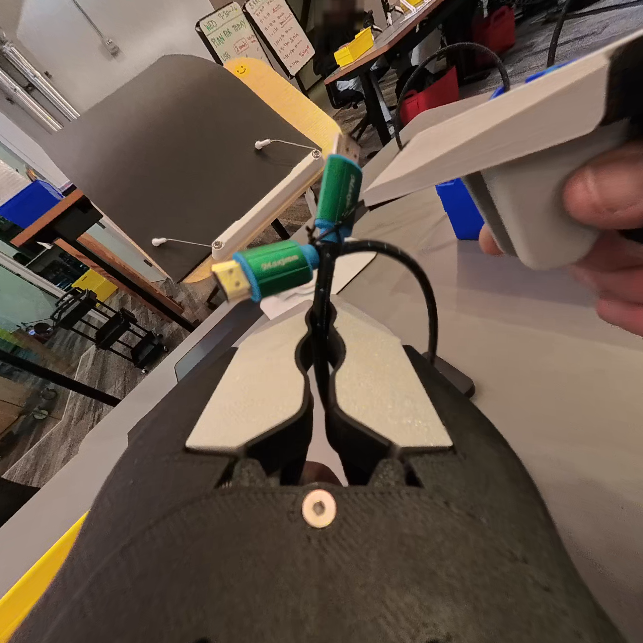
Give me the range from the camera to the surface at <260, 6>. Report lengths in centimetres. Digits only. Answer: 126.4
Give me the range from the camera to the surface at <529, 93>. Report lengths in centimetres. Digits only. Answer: 6.9
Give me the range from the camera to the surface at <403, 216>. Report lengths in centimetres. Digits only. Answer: 49.7
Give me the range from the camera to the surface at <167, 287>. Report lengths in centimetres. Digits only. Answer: 348.2
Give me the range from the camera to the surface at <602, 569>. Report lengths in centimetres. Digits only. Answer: 16.1
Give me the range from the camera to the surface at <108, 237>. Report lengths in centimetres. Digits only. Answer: 322.0
